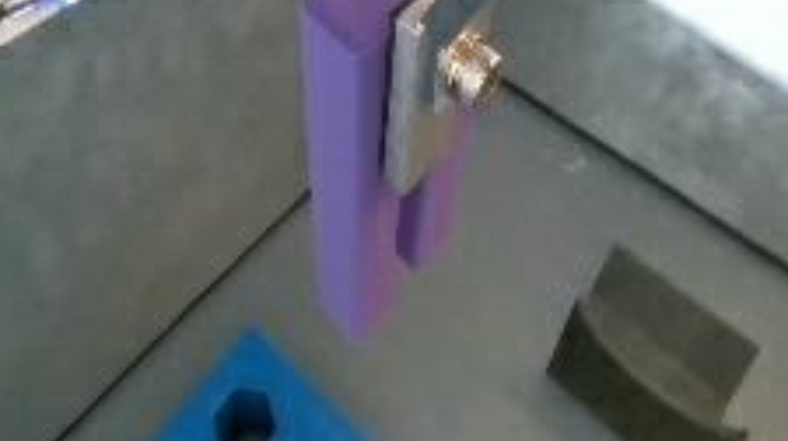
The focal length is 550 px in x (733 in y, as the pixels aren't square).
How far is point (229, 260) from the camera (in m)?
0.500
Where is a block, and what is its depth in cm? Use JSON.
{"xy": [646, 355], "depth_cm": 45.4}
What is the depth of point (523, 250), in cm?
51.9
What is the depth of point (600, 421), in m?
0.431
